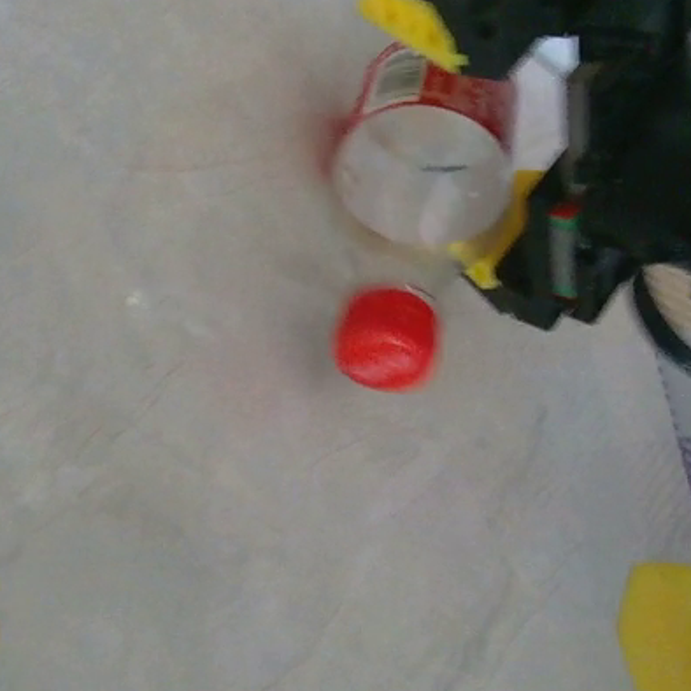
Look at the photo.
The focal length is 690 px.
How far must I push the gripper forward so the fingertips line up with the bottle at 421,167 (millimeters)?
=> 174 millimeters
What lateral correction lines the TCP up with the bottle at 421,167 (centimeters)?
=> right 4.3 centimeters
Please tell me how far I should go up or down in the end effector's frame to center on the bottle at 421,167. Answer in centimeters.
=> up 2.1 centimeters
